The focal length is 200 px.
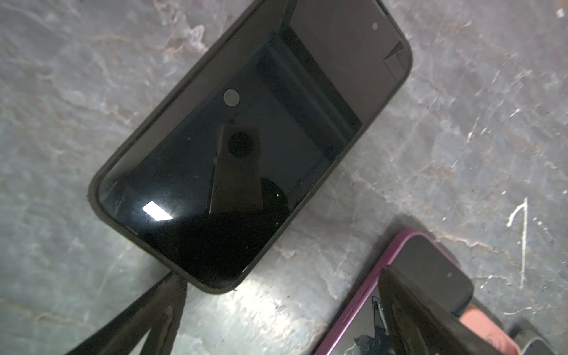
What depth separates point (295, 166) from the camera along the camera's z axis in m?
0.098

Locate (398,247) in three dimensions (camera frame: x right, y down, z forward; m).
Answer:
(0.066, 0.042, 0.115)

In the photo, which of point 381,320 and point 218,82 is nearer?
point 218,82

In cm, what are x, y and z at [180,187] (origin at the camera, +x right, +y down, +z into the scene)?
(-4.5, 0.8, 8.7)

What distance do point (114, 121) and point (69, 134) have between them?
0.017 meters

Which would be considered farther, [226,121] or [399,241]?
[399,241]

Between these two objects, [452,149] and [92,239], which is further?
[452,149]

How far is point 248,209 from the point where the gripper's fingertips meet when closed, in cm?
3.6

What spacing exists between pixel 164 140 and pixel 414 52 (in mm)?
140

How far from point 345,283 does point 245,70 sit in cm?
12.2

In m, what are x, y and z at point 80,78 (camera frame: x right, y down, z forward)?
(-0.081, -0.033, 0.079)

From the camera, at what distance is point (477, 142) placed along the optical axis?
134 millimetres

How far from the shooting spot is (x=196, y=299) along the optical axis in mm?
98

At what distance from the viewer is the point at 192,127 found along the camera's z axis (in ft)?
0.283

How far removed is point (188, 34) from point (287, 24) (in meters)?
0.045

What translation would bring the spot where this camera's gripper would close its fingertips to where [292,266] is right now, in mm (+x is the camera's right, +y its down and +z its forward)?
(6, -1, 15)

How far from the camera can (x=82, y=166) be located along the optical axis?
0.267 feet

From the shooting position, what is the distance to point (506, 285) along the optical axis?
155 millimetres

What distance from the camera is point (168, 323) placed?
8.2 cm

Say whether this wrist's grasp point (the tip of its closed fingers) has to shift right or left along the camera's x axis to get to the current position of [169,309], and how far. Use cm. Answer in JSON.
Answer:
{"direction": "left", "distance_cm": 4.6}

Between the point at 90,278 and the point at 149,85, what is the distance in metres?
0.082

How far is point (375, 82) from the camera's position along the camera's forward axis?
0.110m

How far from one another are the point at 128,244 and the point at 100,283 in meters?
0.019

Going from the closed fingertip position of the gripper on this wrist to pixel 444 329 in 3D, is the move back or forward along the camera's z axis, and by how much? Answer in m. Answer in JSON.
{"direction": "back", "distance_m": 0.035}

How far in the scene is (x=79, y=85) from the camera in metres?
0.079
